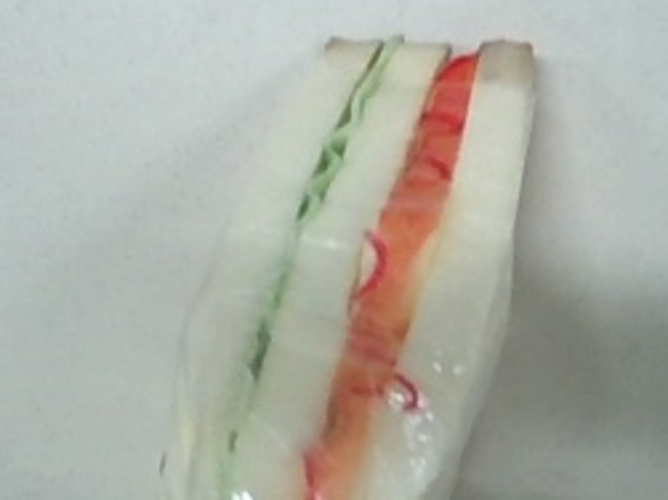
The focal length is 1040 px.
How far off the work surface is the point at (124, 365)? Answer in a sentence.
The point at (124, 365) is 0.0 cm above the work surface.
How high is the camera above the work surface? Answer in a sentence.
The lens's height over the work surface is 23.0 cm.
